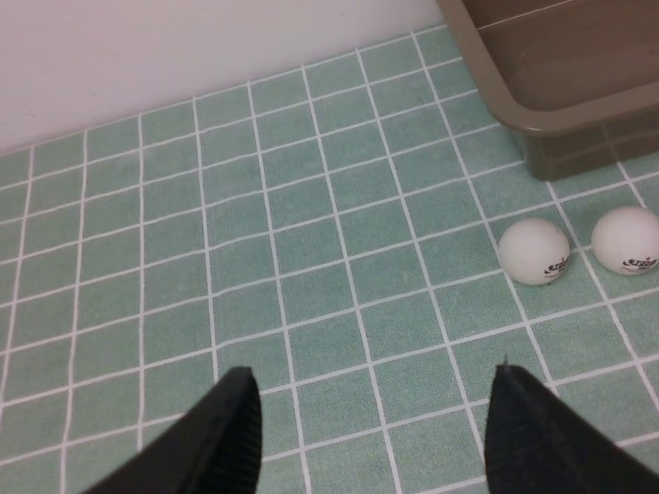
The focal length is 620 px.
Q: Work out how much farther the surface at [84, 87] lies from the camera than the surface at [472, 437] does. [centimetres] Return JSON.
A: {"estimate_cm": 19.0}
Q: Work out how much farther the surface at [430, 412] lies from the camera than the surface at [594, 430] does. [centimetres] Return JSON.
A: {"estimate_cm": 25.8}
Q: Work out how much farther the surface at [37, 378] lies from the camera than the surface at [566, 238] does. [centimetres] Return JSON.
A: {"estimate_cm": 5.9}
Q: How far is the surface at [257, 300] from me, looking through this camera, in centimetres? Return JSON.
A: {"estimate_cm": 41.5}
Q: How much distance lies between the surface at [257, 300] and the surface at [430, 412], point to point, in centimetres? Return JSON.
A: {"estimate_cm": 13.7}
